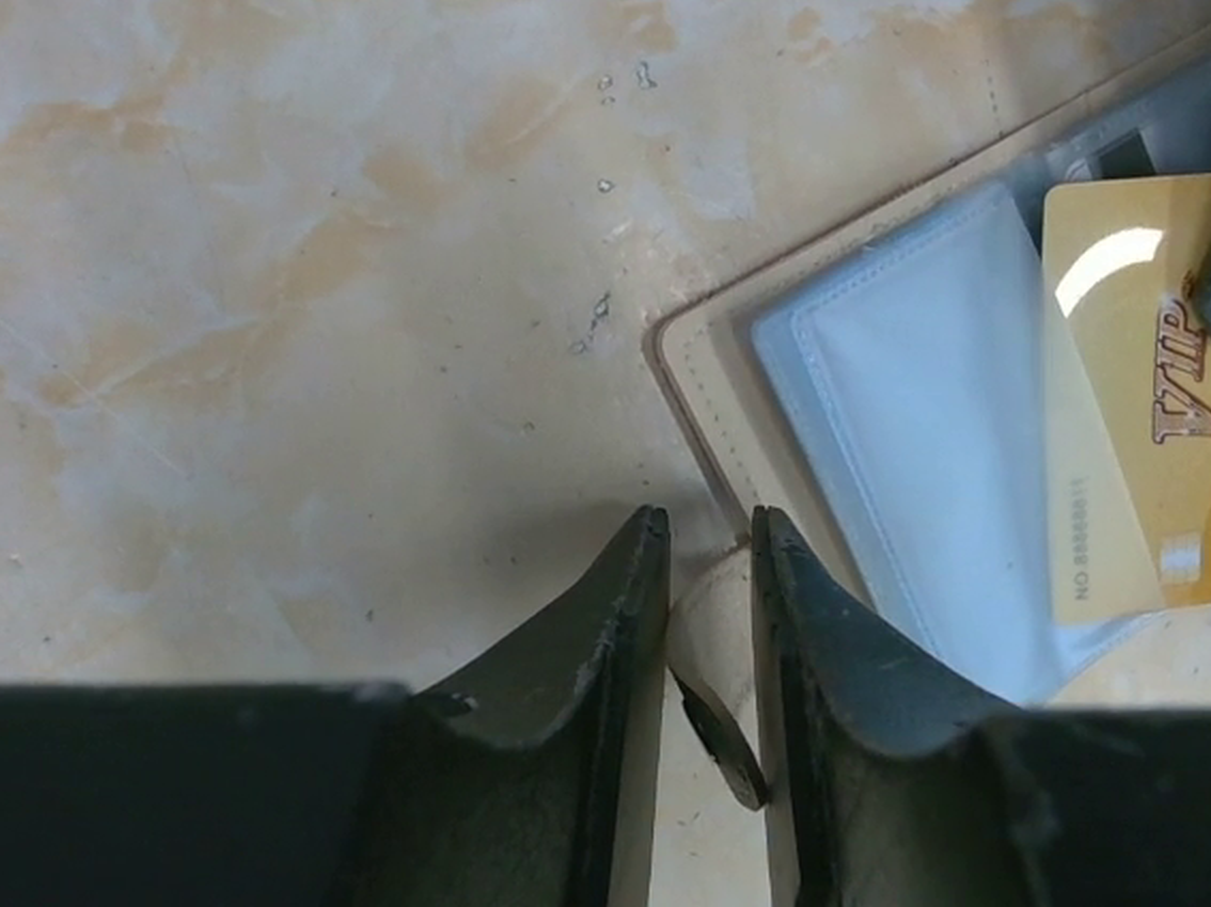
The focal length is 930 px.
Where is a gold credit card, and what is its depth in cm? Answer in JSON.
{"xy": [1165, 455], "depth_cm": 17.6}
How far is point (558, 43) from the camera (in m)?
0.143
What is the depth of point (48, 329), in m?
0.121
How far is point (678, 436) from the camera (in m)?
0.155
